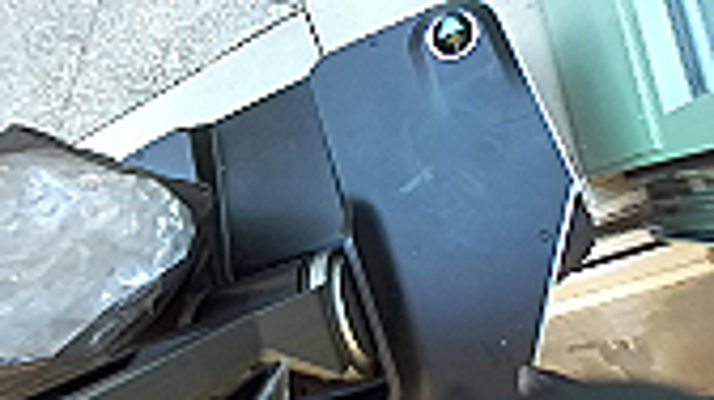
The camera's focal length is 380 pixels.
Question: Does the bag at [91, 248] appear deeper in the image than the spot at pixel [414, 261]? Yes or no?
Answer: No.

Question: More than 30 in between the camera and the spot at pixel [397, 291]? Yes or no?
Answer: No.

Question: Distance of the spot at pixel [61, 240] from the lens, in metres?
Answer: That's 0.30 m.

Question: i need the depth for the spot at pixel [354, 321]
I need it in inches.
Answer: 14 in from the camera.

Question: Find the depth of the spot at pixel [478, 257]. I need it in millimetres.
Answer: Around 385 mm.

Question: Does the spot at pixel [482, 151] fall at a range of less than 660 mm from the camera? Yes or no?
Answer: Yes.

